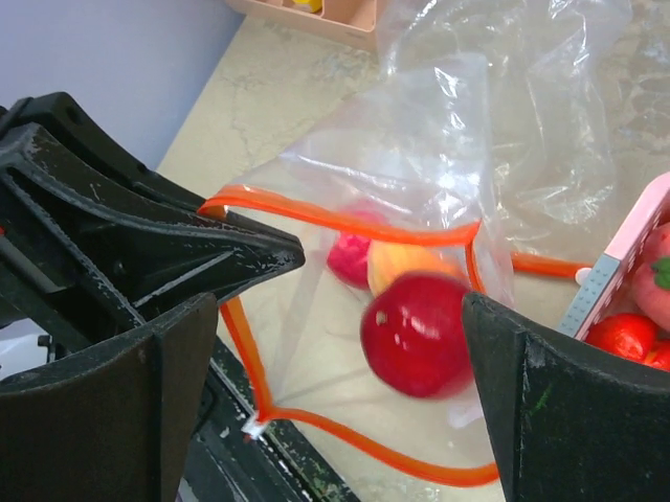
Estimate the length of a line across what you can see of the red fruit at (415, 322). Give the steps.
True size ≈ 6.8 cm
Edges: (413, 272), (418, 396)
Size in pixels = sqrt((418 - 413)^2 + (396 - 272)^2) = 124 px
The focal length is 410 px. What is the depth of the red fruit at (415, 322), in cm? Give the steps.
Depth = focal length * true size / size in pixels = 410 * 6.8 / 124 = 22.5 cm
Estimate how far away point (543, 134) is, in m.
0.362
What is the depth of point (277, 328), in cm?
46.1
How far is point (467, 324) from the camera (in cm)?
14.5
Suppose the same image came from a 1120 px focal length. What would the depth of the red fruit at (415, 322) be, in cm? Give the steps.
Depth = focal length * true size / size in pixels = 1120 * 6.8 / 124 = 61.4 cm
